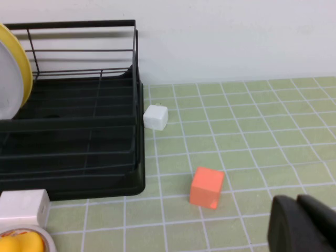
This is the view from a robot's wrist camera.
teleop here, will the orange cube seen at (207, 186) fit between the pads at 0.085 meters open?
Yes.

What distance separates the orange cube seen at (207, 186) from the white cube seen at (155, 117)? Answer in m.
~0.18 meters.

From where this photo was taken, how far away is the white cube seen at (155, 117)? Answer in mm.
~545 millimeters.

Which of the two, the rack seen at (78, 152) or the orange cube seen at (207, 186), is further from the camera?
The rack.

